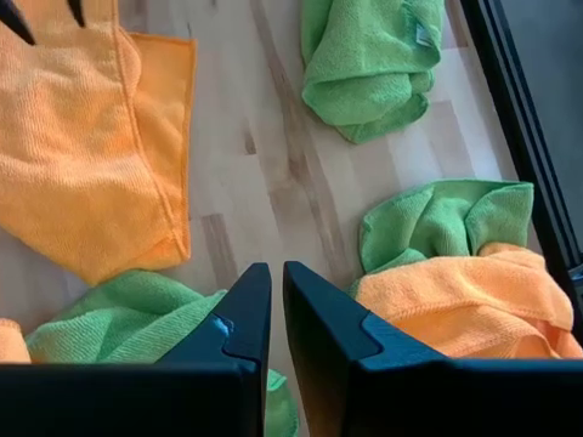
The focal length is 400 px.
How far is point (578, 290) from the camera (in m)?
0.38
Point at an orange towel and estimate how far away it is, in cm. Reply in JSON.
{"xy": [58, 151], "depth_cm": 29.2}
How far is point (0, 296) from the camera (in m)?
0.29
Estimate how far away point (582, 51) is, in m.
1.66
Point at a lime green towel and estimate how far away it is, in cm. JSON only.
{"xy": [456, 214], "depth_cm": 37.2}
